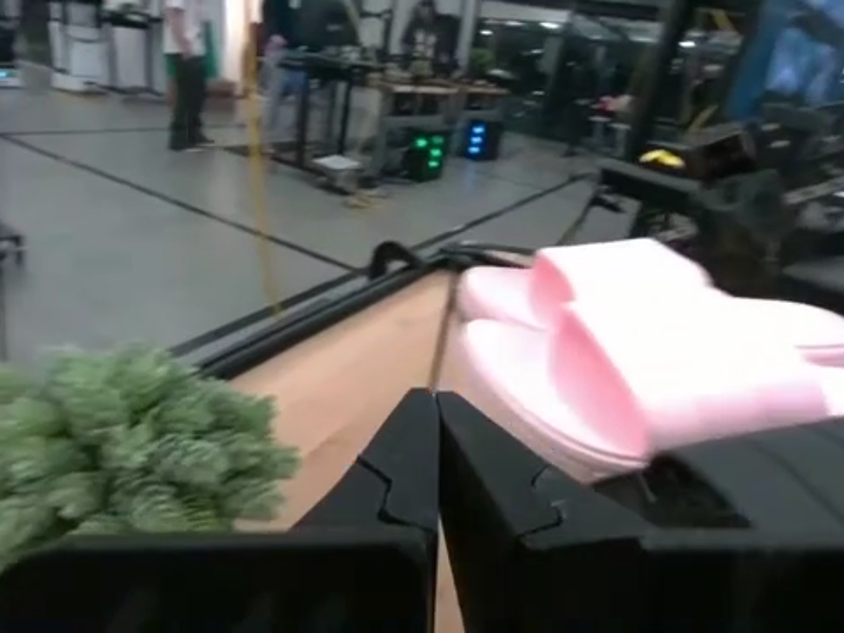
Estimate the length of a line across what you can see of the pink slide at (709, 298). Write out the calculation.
Real size: about 23.0 cm
Endpoints: (475, 269), (840, 315)
Apparent size = sqrt((840 - 475)^2 + (315 - 269)^2) = 368 px
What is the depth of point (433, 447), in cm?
8.0
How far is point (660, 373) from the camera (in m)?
0.211
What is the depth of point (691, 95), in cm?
108.6
